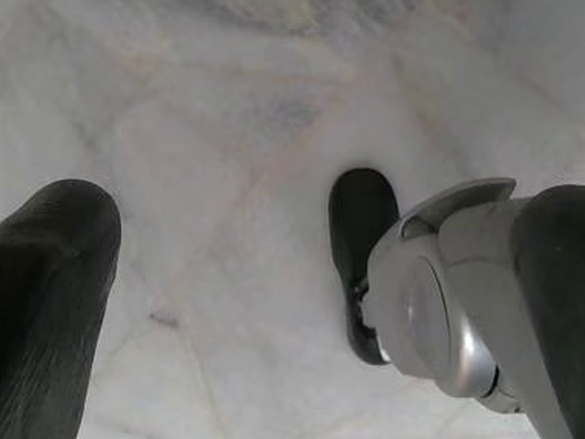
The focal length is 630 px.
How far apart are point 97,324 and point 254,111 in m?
0.534

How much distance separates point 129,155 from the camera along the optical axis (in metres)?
0.622

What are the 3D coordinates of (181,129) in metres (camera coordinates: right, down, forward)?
(-0.111, -0.090, 0.618)

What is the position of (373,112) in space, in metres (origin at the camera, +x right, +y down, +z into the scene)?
(0.079, -0.105, 0.611)

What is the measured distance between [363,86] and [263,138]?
110 mm

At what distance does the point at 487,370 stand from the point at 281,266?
0.386 m

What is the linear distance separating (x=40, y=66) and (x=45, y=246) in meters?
0.611

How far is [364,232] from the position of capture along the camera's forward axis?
0.573 metres

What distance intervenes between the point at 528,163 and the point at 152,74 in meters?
0.380

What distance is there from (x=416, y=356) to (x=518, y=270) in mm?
204

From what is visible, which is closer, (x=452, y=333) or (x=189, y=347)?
(x=452, y=333)

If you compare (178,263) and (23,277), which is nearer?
(23,277)

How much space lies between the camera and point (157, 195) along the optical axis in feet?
2.047

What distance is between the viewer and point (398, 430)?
0.632 metres

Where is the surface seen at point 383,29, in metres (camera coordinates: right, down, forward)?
(0.088, -0.186, 0.606)

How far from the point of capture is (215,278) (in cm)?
62.8

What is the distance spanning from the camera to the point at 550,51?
23.75 inches

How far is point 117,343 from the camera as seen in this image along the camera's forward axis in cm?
63.6

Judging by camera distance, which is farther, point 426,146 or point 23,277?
point 426,146

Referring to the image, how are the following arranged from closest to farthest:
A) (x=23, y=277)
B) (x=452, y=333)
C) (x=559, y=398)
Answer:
(x=23, y=277)
(x=559, y=398)
(x=452, y=333)

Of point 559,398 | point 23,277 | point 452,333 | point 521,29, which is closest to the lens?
point 23,277

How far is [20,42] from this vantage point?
0.620 metres

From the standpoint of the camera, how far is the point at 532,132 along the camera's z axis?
60.8cm
